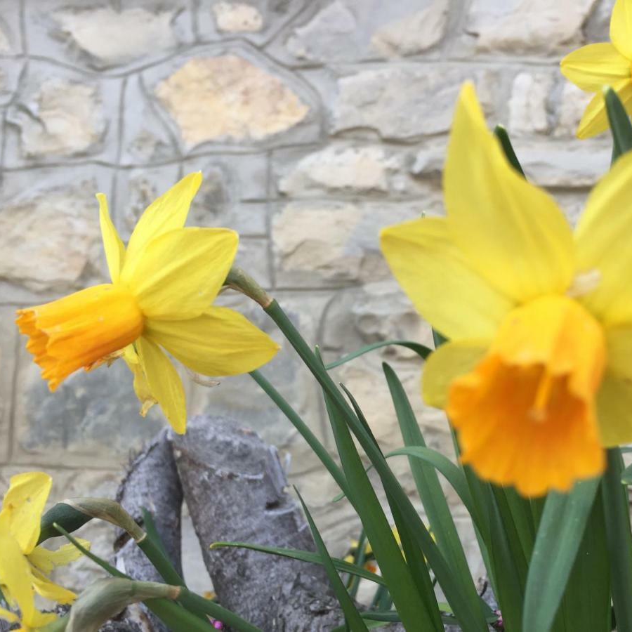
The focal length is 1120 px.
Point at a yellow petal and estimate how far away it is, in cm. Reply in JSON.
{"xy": [502, 213], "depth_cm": 19.6}
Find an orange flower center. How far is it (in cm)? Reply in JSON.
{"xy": [534, 399], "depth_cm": 19.1}
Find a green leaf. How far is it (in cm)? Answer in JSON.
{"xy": [429, 484], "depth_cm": 31.5}
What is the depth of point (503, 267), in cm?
19.9
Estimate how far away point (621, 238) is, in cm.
19.4
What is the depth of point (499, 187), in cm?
19.4
